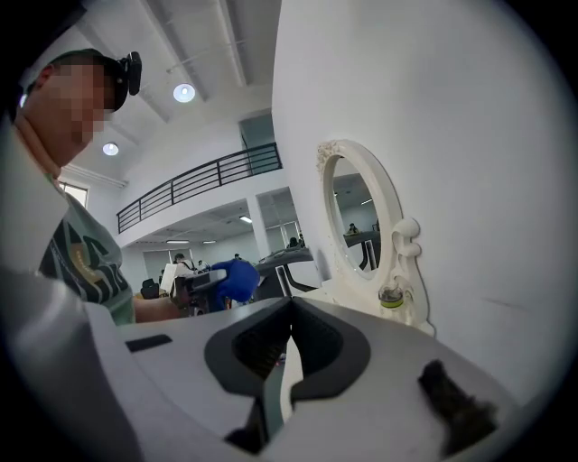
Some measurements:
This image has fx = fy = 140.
(1) Give the depth of pixel (361, 141) relative to the camera.
[A] 2.4 m
[B] 0.4 m
[C] 1.3 m
[D] 0.7 m
Solution: B
(2) Give the depth of pixel (267, 195) relative to the camera.
[A] 10.3 m
[B] 2.9 m
[C] 19.4 m
[D] 5.4 m
Solution: B
(3) Give the depth of pixel (184, 286) relative to the camera.
[A] 0.7 m
[B] 0.2 m
[C] 1.3 m
[D] 0.4 m
Solution: B
